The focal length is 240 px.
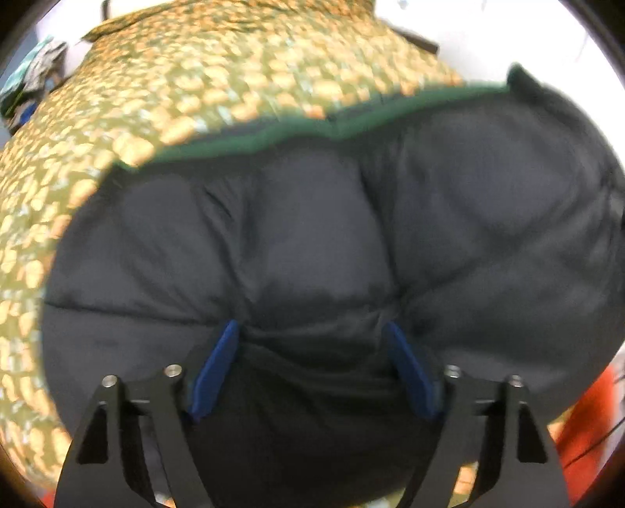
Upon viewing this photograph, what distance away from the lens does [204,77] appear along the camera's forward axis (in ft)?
1.031

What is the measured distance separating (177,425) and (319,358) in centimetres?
8.6

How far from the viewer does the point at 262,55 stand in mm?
383

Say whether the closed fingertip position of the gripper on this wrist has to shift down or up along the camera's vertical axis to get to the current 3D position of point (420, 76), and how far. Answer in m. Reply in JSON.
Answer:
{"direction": "up", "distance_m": 0.483}

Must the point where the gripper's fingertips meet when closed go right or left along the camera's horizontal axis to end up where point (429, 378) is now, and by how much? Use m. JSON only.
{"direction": "right", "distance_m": 0.038}

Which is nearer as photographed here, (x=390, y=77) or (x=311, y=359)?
(x=311, y=359)

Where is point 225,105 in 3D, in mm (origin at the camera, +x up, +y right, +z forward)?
(221, -122, 280)

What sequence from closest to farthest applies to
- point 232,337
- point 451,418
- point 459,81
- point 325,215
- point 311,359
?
point 451,418 < point 232,337 < point 311,359 < point 325,215 < point 459,81

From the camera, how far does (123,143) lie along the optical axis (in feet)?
0.758

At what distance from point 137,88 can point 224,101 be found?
27.2 cm

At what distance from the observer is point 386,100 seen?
0.286 m

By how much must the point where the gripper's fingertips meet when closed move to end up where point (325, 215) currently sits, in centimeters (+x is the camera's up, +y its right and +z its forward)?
(6.1, 0.9, 1.3)

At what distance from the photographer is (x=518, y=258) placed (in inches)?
4.15

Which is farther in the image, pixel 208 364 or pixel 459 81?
pixel 459 81

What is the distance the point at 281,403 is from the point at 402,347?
2.50 inches

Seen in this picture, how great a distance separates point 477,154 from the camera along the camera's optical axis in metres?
0.128

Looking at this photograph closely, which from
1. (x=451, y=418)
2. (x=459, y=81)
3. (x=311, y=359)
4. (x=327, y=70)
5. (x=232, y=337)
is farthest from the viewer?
(x=459, y=81)

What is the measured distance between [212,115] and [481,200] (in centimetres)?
32.5

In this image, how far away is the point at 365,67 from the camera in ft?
1.249

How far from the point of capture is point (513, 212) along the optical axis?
117 mm

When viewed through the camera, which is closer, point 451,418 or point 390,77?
point 451,418

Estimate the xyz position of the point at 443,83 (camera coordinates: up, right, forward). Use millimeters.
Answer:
(439, 333, 415)

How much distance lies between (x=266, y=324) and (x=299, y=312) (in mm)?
19

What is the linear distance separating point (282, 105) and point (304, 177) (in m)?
0.221

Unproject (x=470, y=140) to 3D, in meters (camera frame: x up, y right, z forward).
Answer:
(0.087, 0.115, 0.131)

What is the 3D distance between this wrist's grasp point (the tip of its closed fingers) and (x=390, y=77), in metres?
0.503

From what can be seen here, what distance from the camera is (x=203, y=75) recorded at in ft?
1.046
